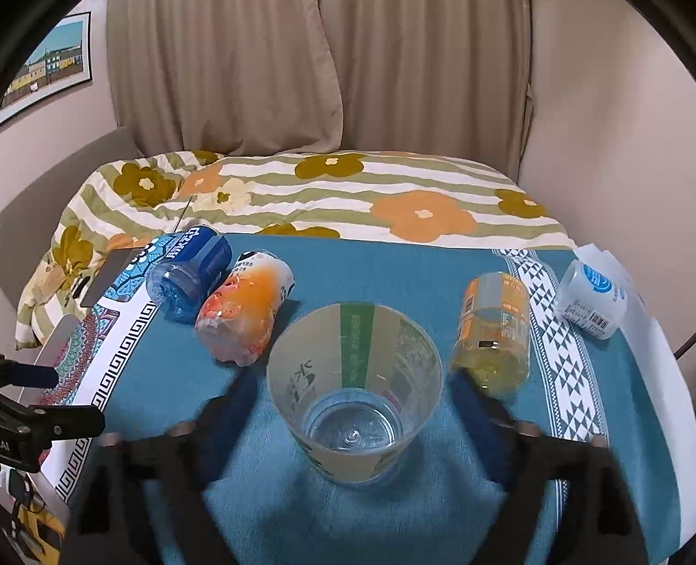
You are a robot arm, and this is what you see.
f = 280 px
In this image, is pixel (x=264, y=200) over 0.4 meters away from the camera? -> Yes
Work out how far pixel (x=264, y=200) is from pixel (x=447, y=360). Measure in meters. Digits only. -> 0.813
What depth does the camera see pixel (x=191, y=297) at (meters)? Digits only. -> 0.226
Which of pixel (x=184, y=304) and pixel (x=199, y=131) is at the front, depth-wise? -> pixel (x=184, y=304)
